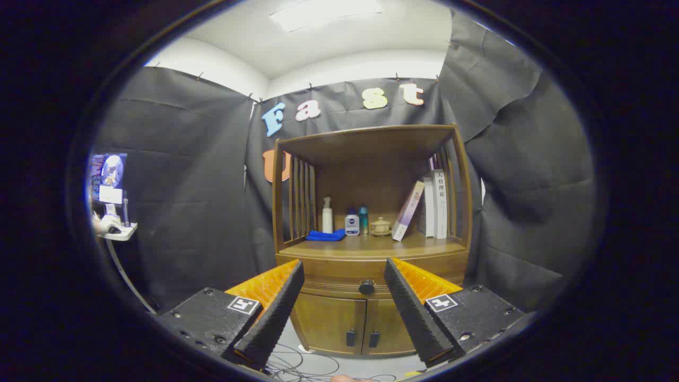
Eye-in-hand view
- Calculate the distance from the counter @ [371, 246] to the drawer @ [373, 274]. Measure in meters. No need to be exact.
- 0.14 m
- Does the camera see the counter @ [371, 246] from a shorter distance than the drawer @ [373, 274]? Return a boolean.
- false
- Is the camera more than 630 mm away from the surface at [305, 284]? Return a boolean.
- false
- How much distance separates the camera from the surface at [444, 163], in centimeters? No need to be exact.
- 51 cm
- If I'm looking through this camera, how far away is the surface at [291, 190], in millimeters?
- 564 mm
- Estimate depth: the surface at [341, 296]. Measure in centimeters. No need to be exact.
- 38 cm
